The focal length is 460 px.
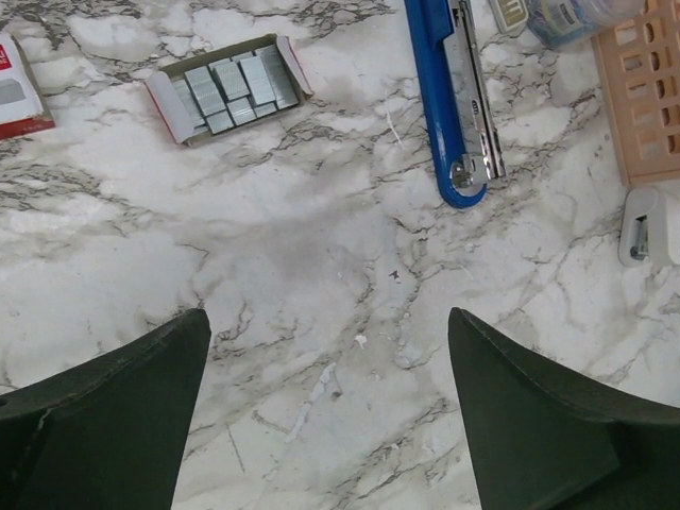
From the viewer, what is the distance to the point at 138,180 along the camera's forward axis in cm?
24.0

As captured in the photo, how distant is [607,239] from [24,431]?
0.41 meters

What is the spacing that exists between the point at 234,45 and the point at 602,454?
24.9cm

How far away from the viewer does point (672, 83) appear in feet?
1.06

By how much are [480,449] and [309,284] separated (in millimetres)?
174

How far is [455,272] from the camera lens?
0.32 meters

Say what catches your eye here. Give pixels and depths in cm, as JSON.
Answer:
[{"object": "small open tray", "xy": [163, 108], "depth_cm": 23.2}]

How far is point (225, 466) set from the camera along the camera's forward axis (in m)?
0.26

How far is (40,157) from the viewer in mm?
223

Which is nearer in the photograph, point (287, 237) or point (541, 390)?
point (541, 390)

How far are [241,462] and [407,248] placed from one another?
0.537 ft

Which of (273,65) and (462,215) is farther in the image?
(462,215)

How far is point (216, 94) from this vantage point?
244 mm

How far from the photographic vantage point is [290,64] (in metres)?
0.25

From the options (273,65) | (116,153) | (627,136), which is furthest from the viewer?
(627,136)

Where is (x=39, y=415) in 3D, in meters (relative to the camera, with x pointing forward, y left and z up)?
(0.068, 0.044, -0.024)

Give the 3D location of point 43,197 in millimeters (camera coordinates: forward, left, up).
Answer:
(223, 143, 28)

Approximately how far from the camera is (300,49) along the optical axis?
271 mm
